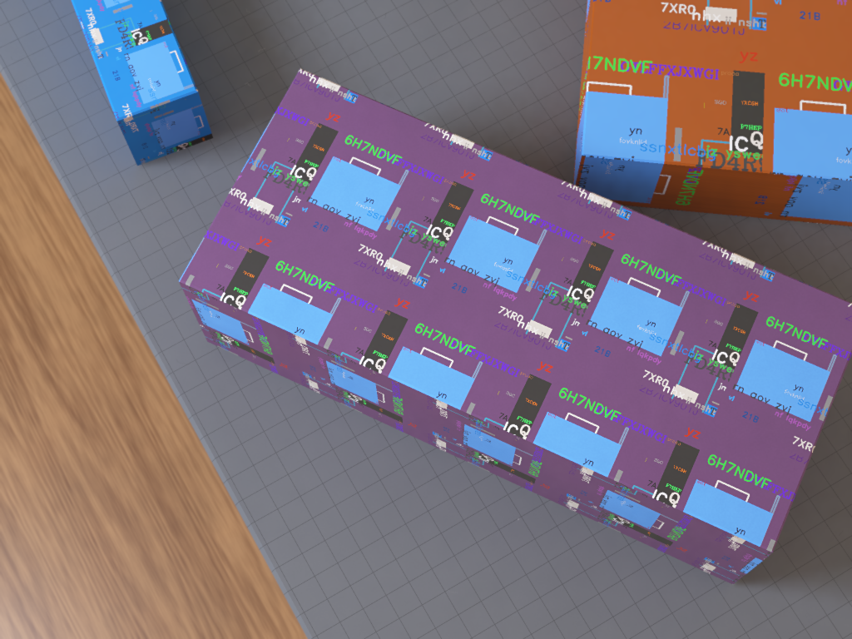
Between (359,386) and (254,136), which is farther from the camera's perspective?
(254,136)

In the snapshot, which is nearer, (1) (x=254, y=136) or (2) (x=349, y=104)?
(2) (x=349, y=104)

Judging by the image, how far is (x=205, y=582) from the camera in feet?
4.285

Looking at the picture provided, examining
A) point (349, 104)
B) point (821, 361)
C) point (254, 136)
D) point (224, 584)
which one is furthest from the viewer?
point (224, 584)

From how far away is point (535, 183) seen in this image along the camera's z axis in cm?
58.3

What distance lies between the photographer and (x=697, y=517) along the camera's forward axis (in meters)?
0.538

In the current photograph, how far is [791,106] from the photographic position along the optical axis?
2.053 ft

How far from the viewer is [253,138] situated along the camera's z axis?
2.221 feet

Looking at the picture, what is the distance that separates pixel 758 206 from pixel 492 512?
0.606ft

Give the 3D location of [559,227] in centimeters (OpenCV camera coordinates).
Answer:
(5.4, -3.7, 57.7)

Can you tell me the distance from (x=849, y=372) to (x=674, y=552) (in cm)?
11.8

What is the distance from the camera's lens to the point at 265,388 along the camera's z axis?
636mm

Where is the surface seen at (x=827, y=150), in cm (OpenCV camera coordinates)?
(17.4, -7.3, 61.9)

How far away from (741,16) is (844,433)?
0.627ft

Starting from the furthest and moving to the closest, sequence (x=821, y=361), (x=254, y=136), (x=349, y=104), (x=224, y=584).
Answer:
(x=224, y=584), (x=254, y=136), (x=349, y=104), (x=821, y=361)

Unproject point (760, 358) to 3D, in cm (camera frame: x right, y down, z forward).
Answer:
(13.0, 1.5, 55.8)

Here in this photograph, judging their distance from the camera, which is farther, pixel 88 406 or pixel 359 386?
pixel 88 406

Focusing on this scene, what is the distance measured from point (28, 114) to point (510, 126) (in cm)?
23.0

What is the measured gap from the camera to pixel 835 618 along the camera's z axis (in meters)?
0.601

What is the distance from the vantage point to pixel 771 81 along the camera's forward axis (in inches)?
24.79

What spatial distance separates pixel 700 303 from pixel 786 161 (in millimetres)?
93

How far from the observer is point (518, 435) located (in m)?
0.549

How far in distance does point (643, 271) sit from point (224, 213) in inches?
6.71
